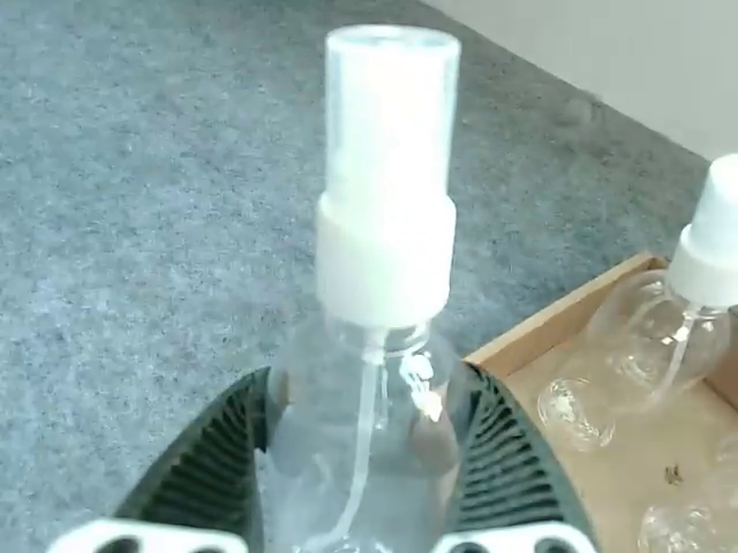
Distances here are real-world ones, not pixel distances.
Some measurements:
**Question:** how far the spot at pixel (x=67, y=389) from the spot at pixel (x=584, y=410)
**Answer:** around 24 cm

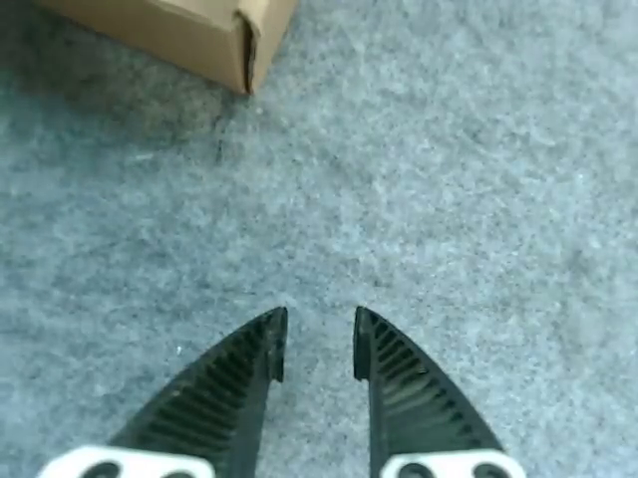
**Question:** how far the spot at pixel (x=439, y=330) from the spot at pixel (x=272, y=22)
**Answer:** around 10 cm

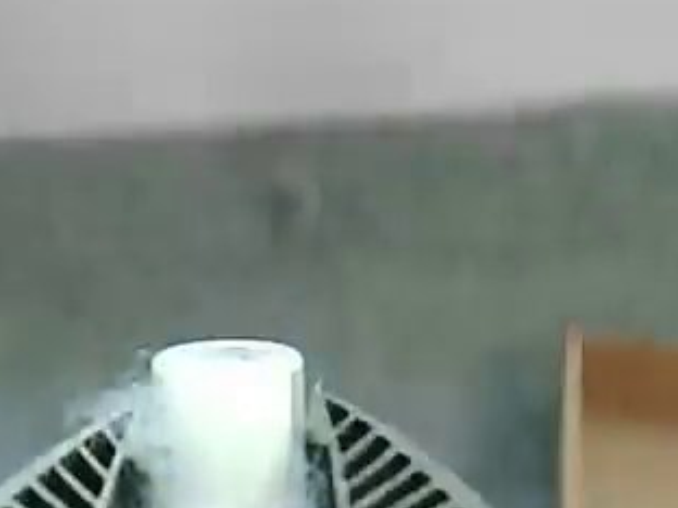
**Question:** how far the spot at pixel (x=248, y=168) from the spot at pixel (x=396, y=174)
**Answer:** around 8 cm

